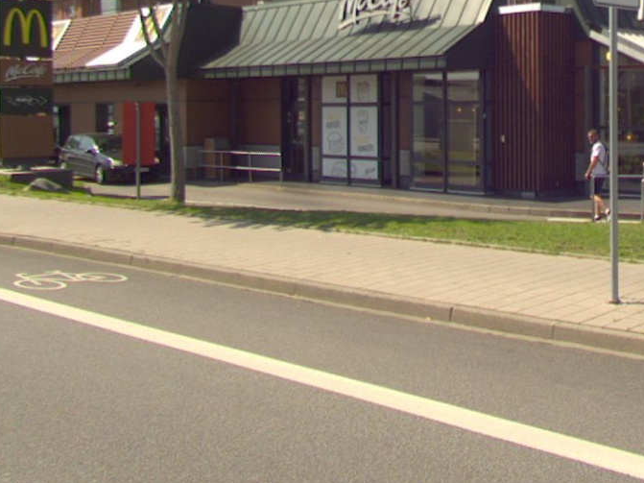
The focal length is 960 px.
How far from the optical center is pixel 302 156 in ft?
95.8

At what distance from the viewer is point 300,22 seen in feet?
93.1

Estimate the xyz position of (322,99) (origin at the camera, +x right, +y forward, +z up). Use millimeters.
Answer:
(64, 27485, 3936)

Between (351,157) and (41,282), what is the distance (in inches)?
672

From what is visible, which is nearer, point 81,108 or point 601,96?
point 601,96

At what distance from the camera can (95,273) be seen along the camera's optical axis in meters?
10.9

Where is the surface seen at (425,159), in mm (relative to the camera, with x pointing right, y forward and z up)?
(2746, 25160, 2073)

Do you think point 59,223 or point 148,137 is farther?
point 148,137

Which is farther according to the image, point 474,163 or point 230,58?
point 230,58

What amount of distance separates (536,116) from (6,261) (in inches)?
524

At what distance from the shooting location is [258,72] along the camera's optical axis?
27.3 m

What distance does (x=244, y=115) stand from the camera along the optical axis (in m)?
31.3

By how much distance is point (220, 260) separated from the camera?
1056 cm

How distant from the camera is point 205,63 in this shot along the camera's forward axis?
99.8 feet

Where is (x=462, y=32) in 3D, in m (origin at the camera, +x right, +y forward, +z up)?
(3.32, 22.35, 4.82)

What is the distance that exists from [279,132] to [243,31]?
136 inches

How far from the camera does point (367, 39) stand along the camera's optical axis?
25228 mm

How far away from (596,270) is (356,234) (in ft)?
13.1

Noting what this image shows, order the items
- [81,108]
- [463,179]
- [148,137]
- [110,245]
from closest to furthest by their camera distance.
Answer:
1. [110,245]
2. [148,137]
3. [463,179]
4. [81,108]

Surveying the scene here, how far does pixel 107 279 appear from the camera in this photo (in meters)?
10.6

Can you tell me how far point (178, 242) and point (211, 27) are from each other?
19.6 metres

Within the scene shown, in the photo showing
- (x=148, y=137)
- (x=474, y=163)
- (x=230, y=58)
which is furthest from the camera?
(x=230, y=58)

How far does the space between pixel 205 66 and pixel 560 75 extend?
1210cm
